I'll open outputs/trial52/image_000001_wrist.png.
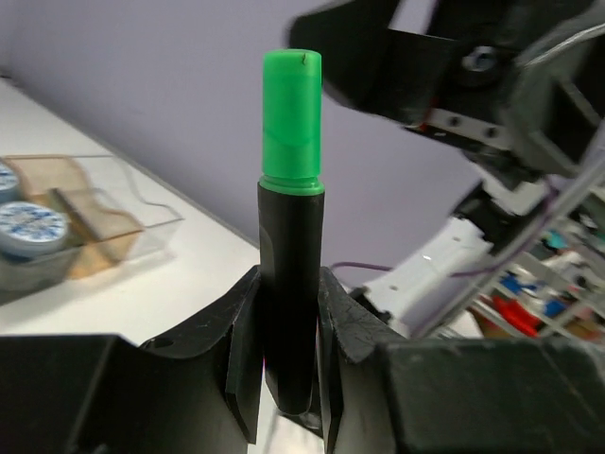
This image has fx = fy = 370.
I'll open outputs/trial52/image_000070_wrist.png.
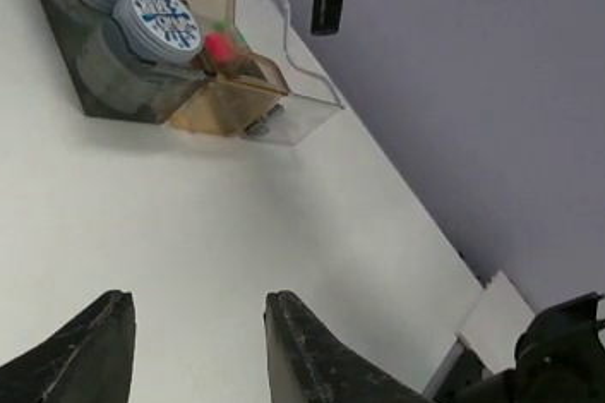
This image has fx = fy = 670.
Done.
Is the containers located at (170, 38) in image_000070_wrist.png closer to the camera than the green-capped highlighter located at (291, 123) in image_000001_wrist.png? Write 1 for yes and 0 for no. 0
